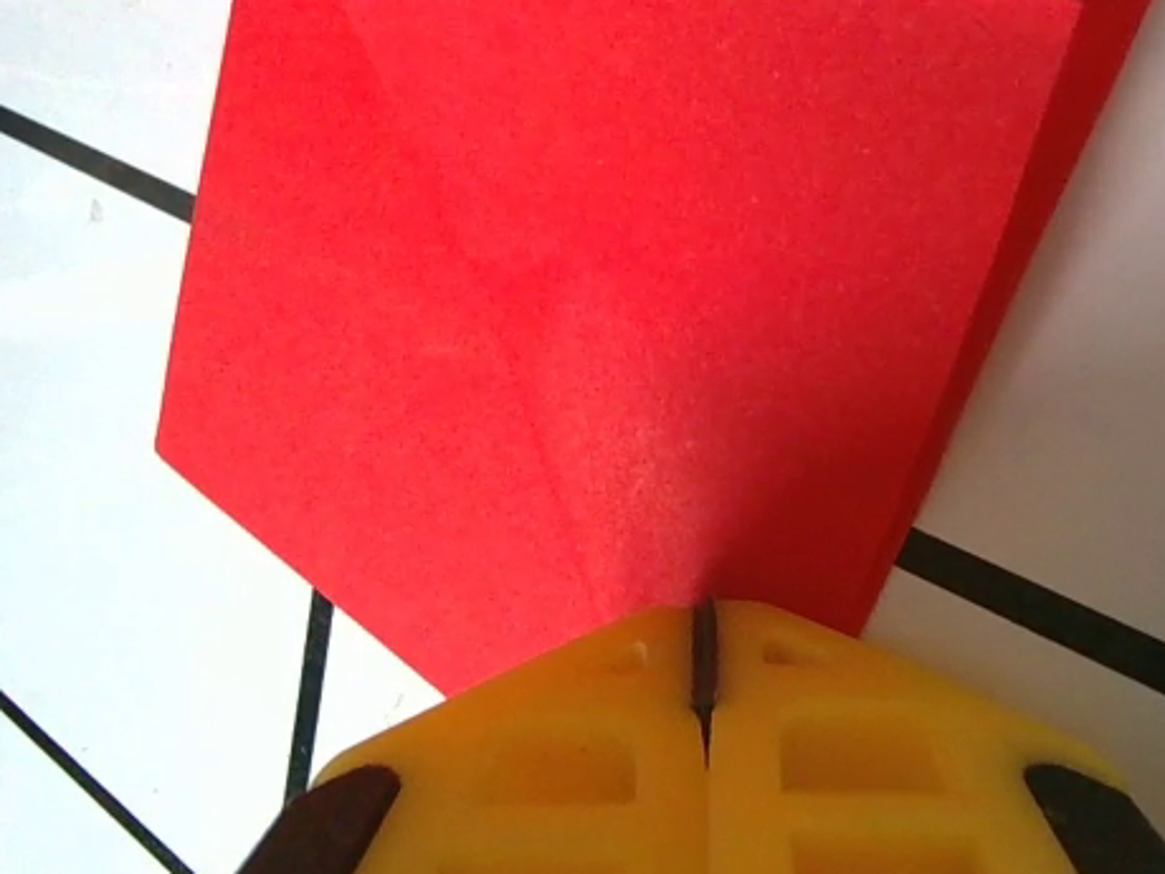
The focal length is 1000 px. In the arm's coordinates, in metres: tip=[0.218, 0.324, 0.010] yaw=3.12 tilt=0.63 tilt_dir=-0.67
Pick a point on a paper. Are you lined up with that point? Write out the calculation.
Paper: pixel (639, 181)
Spot straight below the gripper: (720, 650)
Gap right in the image ≈ -0.004 m
Gap up in the image ≈ 0.045 m
Image right, in the arm's axes = (cos(yaw), sin(yaw)) = (cos(3.12), sin(3.12)) = (-1.000, 0.022)
Image up, in the arm's axes = (-sin(yaw), cos(yaw)) = (-0.022, -1.000)
Move = gap right · image right + gap up · image up = -0.004 · (-1.000, 0.022) + 0.045 · (-0.022, -1.000) = (0.003, -0.045) m
New position = tip + move = (0.218, 0.324) + (0.003, -0.045) = (0.221, 0.279) m
Length of the move = √(0.003² + (-0.045)²) = 0.045 m
Lined up (within 0.02 m)? 0.045 ≥ 0.02, so no
